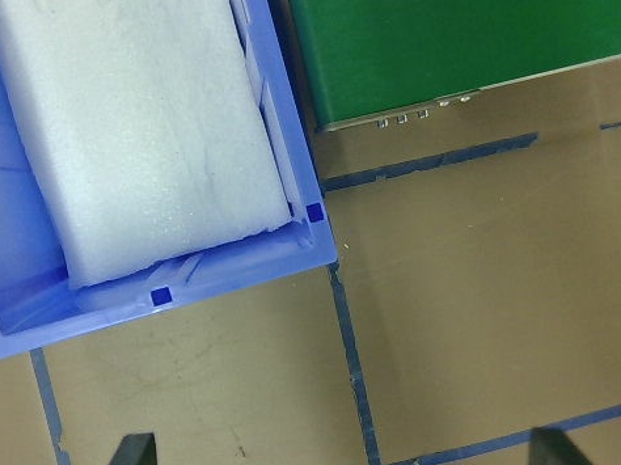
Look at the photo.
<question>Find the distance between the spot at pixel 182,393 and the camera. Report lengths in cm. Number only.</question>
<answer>47.5</answer>
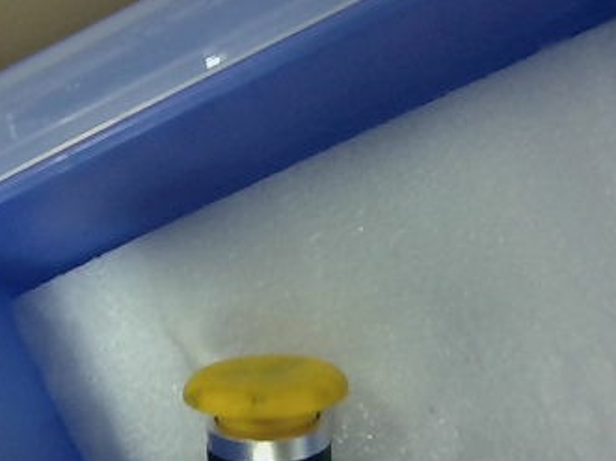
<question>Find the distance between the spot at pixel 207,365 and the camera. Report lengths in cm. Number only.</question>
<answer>21.1</answer>
